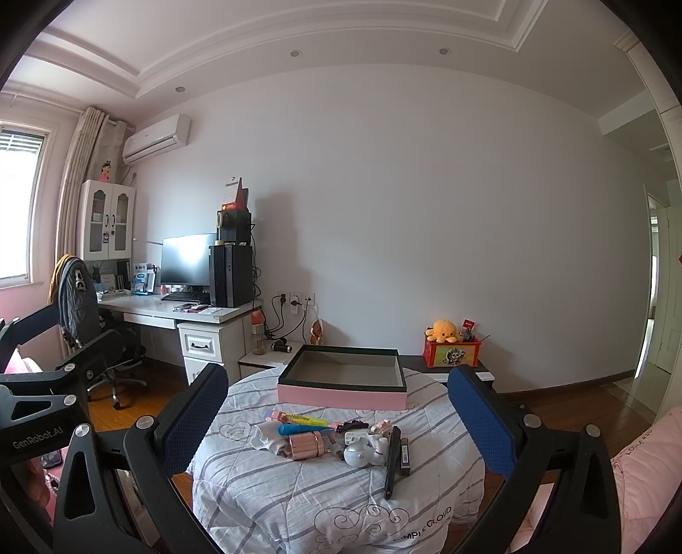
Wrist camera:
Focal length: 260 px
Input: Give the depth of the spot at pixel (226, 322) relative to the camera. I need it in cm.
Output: about 132.2 cm
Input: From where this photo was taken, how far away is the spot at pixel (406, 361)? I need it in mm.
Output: about 1534 mm
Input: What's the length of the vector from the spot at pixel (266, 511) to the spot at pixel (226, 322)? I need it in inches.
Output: about 46.9 in
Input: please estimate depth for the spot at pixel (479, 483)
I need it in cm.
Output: about 27.7 cm
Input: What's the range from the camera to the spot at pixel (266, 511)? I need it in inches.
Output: about 9.8 in
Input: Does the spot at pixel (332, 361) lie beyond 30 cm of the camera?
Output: yep
